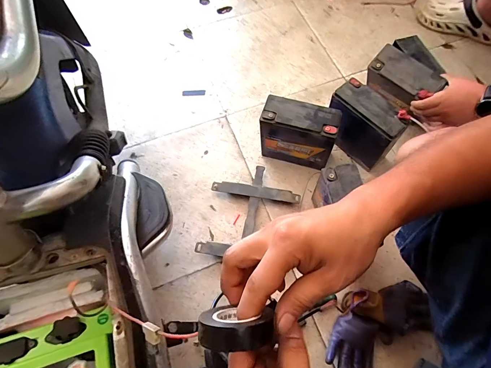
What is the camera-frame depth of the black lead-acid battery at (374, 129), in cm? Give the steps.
Edge pixels: (332, 95), (395, 143)
True span across the view ~ 20.5 cm
Span in pixels = sqrt((395 - 332)**2 + (143 - 95)**2) = 79 px
Focal length ~ 280 px
Distance = focal length * true span / span in pixels = 280 * 20.5 / 79 = 72.7 cm
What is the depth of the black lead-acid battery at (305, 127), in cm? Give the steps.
Edge pixels: (259, 120), (336, 139)
True span across the view ~ 20.1 cm
Span in pixels = sqrt((336 - 259)**2 + (139 - 120)**2) = 79 px
Distance = focal length * true span / span in pixels = 280 * 20.1 / 79 = 71.2 cm
